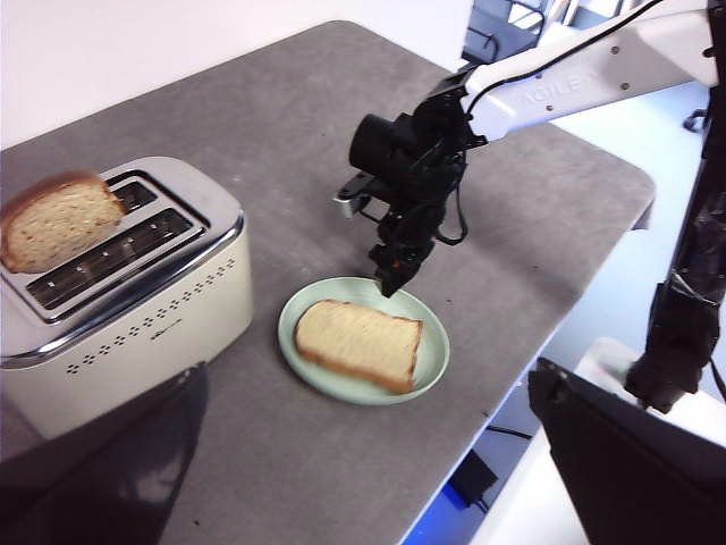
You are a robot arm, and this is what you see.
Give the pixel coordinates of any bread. column 360, row 343
